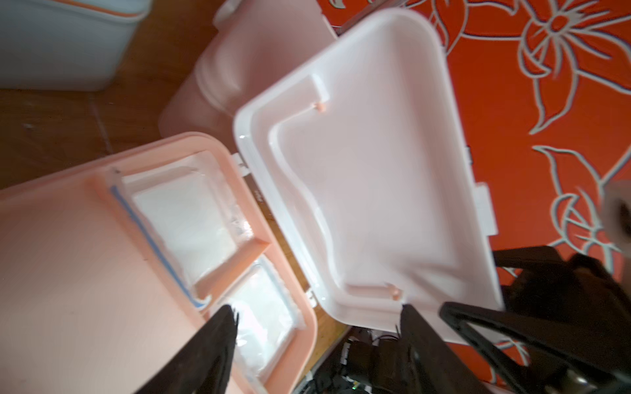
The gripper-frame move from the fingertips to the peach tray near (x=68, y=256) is 14.1 centimetres to the left, 0.1 centimetres up and 3.3 centimetres forward.
